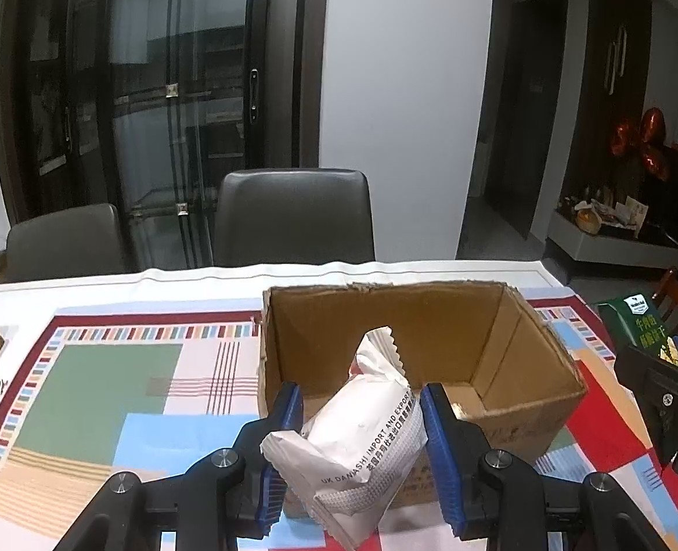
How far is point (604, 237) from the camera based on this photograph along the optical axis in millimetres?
1849

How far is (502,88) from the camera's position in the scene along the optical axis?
2828mm

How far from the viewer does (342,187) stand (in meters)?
0.843

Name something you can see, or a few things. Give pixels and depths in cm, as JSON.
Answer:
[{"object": "counter", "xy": [93, 389], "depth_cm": 36.8}, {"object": "white snack pack", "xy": [360, 447], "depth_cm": 8.8}, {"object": "cardboard box", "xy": [511, 360], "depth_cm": 31.5}]

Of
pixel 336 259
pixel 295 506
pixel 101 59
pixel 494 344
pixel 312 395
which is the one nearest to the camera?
pixel 295 506

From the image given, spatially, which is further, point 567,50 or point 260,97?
point 567,50

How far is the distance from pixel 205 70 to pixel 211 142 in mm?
298

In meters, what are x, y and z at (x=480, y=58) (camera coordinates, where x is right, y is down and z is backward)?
(0.501, -0.807, -1.062)

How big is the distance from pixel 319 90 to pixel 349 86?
10.2 cm

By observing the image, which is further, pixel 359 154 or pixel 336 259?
pixel 359 154

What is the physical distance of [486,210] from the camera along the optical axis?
10.415 feet

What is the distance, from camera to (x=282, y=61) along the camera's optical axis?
1.132 meters

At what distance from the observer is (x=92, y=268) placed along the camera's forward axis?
65.3 centimetres

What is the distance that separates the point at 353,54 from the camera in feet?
3.461

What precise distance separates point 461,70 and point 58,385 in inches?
55.66

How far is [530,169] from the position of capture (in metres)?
2.546

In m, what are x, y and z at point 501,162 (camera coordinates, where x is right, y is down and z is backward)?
(1.526, -1.102, -3.047)

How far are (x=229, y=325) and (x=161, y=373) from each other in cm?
12.6
